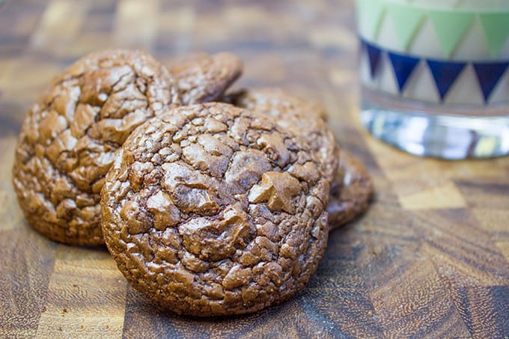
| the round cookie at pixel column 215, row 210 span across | 73 mm. |
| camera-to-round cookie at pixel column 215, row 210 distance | 285 mm. |
